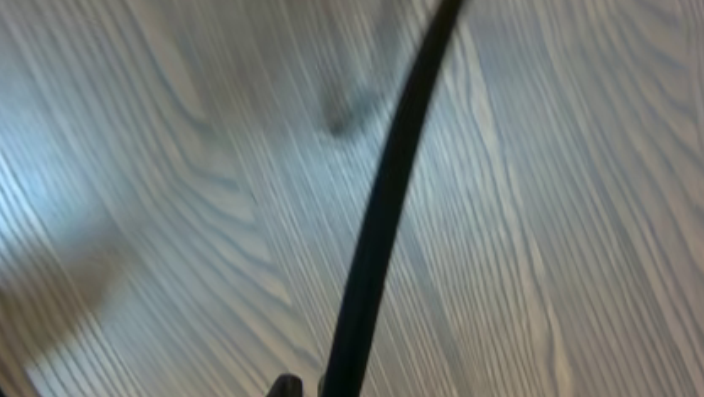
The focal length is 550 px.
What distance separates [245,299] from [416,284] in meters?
0.11

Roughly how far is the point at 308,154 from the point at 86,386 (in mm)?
217

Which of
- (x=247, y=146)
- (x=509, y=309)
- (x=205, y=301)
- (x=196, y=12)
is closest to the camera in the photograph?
(x=196, y=12)

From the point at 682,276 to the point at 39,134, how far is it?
16.99 inches

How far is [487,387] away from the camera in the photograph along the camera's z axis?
15.64 inches

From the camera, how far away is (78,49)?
0.30 metres

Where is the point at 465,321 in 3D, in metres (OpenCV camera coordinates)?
(0.077, 0.085, 0.381)

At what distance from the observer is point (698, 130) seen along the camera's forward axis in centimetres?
36.5

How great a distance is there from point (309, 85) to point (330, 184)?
0.06 meters

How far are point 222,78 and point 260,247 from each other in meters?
0.11

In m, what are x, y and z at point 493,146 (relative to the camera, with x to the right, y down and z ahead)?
(0.088, -0.032, 0.349)

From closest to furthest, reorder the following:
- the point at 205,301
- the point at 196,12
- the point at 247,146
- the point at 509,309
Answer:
the point at 196,12 < the point at 247,146 < the point at 205,301 < the point at 509,309

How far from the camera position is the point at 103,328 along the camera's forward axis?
13.67 inches

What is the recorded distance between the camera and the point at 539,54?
13.29 inches

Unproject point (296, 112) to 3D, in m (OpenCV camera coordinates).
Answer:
(-0.034, -0.051, 0.327)

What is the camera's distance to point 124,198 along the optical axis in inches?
12.86

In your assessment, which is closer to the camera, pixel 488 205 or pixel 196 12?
pixel 196 12

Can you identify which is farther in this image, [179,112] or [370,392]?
[370,392]

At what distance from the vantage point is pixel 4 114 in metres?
0.30

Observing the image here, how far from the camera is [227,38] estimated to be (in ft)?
1.02

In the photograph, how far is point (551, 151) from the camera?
0.35 meters

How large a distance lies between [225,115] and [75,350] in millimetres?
186

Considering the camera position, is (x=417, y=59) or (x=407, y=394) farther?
(x=407, y=394)
